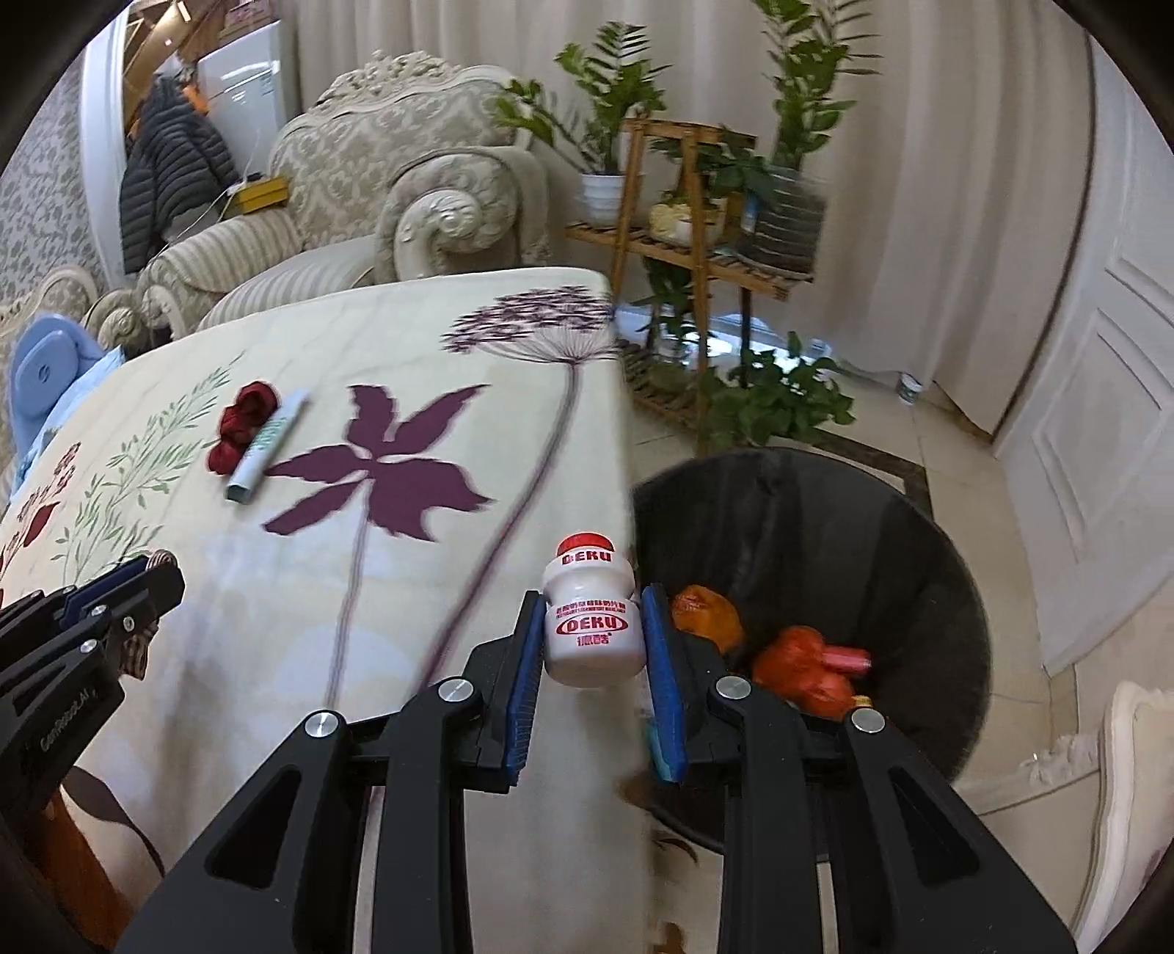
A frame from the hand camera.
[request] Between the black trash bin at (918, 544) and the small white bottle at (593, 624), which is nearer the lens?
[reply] The small white bottle.
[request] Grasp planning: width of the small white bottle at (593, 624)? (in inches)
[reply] 0.9 in.
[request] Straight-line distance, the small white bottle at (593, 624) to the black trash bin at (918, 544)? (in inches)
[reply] 11.1 in.
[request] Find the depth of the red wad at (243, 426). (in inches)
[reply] 8.0 in.
